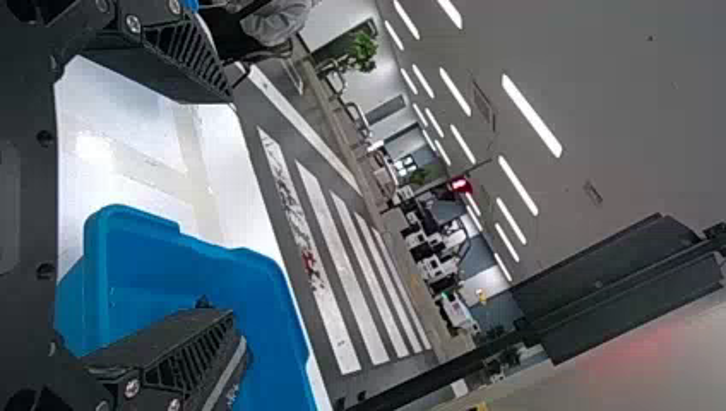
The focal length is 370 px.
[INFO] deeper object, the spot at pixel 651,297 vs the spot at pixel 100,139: the spot at pixel 651,297
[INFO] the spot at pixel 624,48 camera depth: 2.6 metres
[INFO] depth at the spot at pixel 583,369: 2.0 metres
